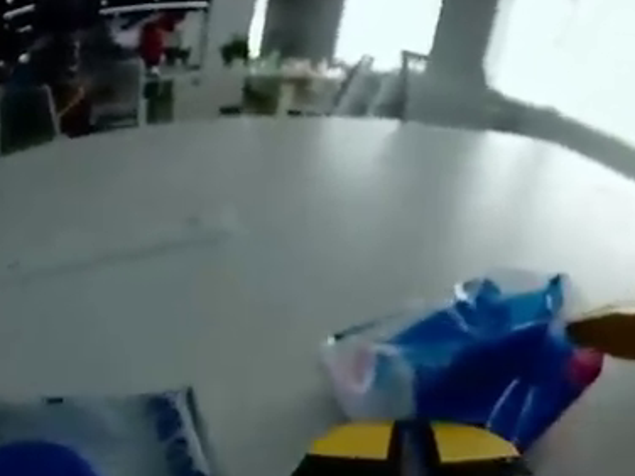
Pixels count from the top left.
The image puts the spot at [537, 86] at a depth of 1.88 m.
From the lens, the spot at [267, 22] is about 5.07 m away.
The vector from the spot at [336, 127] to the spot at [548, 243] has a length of 0.60 m.
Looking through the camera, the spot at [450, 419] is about 0.11 m away.
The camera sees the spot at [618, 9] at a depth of 1.21 m.
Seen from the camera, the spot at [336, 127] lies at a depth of 0.85 m.
